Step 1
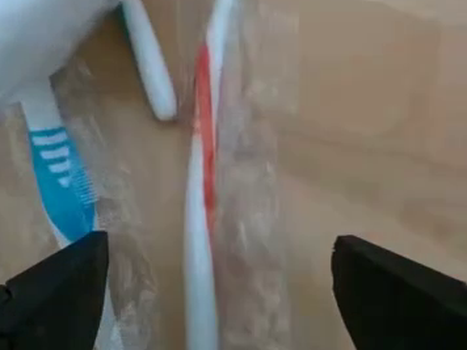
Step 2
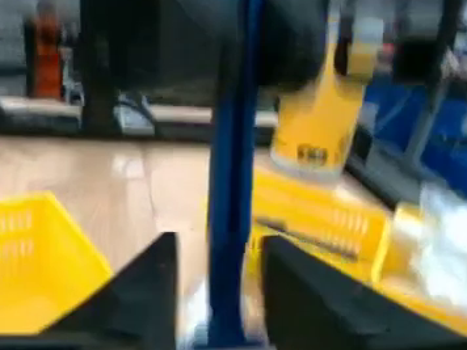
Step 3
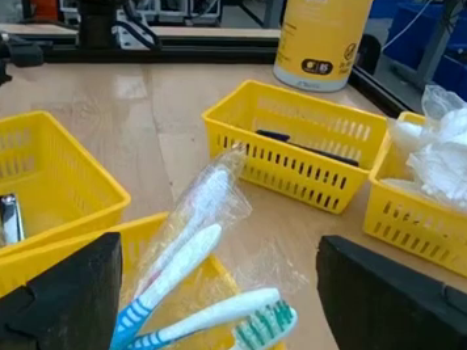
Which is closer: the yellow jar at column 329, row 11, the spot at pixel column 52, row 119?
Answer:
The spot at pixel column 52, row 119
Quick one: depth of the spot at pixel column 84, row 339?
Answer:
73 mm
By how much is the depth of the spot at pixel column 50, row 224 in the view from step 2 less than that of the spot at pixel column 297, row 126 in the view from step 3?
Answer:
143 mm
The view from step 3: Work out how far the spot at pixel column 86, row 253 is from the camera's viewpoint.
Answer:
88 mm
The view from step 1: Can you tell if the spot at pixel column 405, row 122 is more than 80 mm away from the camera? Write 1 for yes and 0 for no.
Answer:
1
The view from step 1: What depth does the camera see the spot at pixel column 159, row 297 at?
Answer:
119 mm
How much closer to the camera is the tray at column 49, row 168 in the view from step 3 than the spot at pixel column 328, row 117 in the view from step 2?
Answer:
239 mm
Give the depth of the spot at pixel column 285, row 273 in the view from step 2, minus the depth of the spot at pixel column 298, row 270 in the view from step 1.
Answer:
-32 mm
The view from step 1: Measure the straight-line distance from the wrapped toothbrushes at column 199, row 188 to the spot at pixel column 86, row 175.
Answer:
35 mm
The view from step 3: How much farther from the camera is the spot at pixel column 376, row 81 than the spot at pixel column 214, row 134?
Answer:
221 mm
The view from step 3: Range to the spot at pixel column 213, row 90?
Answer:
572 mm
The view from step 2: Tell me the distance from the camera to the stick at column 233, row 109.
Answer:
92 mm
